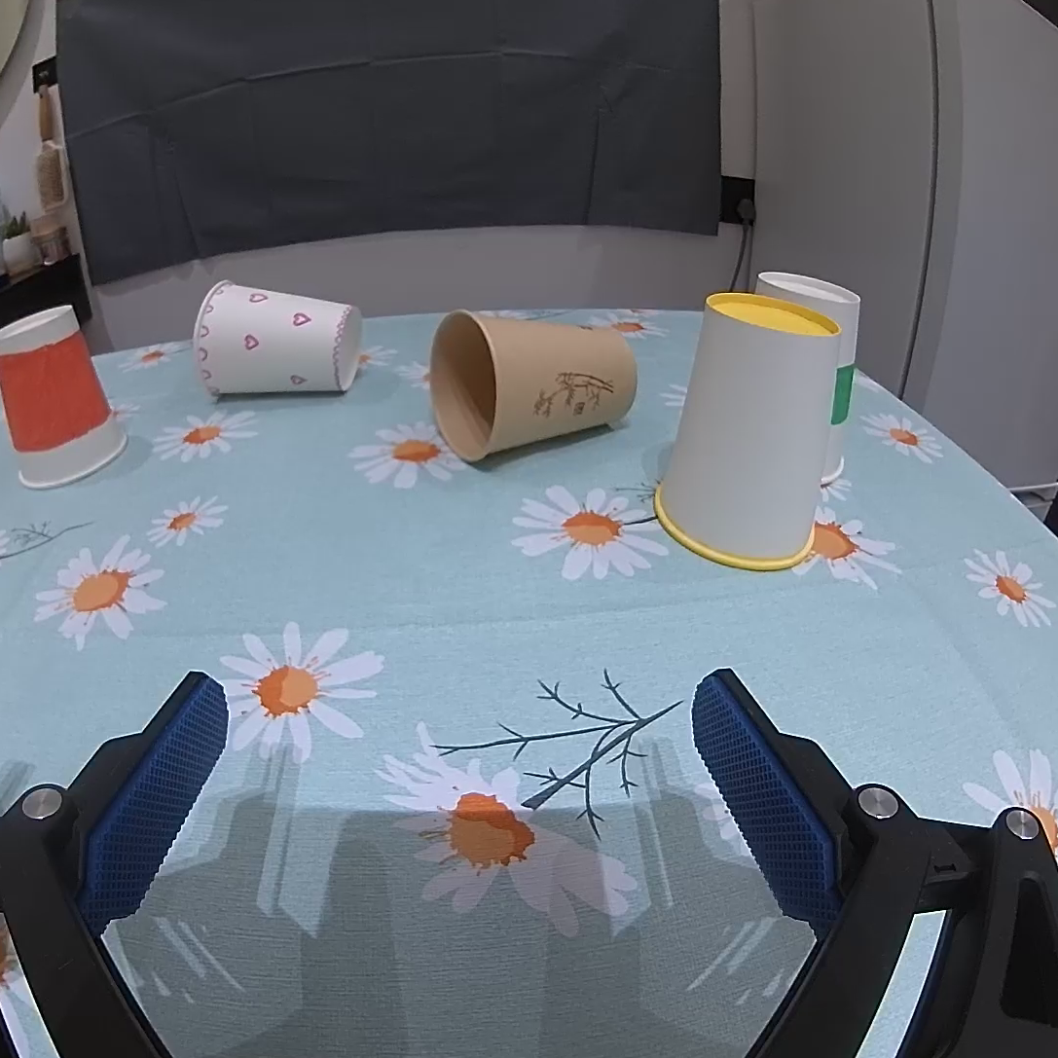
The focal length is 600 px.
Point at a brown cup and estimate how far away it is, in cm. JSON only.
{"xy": [532, 395], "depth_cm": 25.4}
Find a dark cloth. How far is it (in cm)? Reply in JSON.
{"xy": [386, 89], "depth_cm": 77.2}
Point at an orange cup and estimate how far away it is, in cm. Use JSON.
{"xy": [53, 397], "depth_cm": 27.0}
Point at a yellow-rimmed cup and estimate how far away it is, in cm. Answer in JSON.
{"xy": [751, 429], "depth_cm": 19.0}
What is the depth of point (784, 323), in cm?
18.2
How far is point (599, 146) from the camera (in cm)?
83.3
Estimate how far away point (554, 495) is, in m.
0.257
